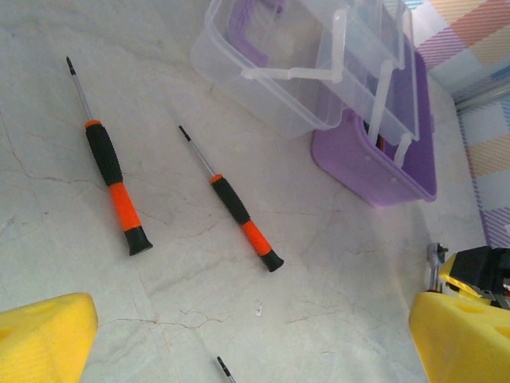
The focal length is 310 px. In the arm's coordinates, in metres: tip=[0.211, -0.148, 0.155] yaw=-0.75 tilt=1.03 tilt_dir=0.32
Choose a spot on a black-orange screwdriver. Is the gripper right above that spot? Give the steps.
Black-orange screwdriver: pixel (101, 147)
Where the gripper would land: (112, 318)
Gap right in the picture: about -0.027 m
Gap up in the picture: about 0.105 m
Picture right, in the arm's axes = (cos(yaw), sin(yaw)) = (cos(-0.75), sin(-0.75)) = (0.732, -0.682)
Picture up, in the arm's axes = (-sin(yaw), cos(yaw)) = (0.682, 0.732)
Move = gap right * picture right + gap up * picture up = -0.027 * (0.732, -0.682) + 0.105 * (0.682, 0.732) = (0.052, 0.095) m
New position = tip + move = (0.211, -0.148) + (0.052, 0.095) = (0.263, -0.053) m
Length of the move = sqrt(0.052^2 + 0.095^2) = 0.108 m
Lined up (within 0.02 m)? 0.108 >= 0.02, so no
